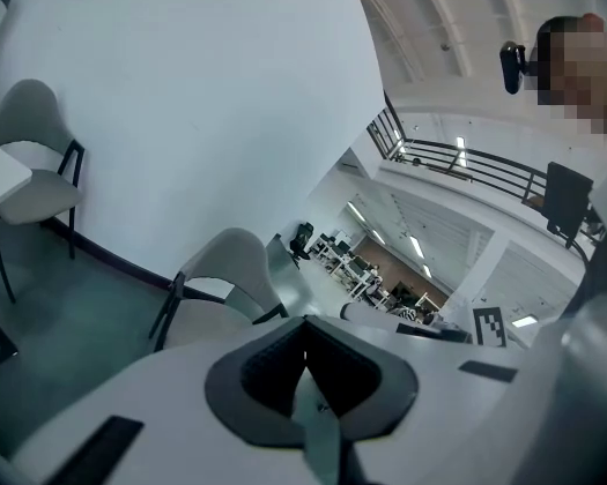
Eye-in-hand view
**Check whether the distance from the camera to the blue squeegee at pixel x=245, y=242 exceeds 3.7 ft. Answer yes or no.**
No blue squeegee in this image.

**Point to a chair, then give the depth in feet.**
x=231, y=275, 2.7 ft

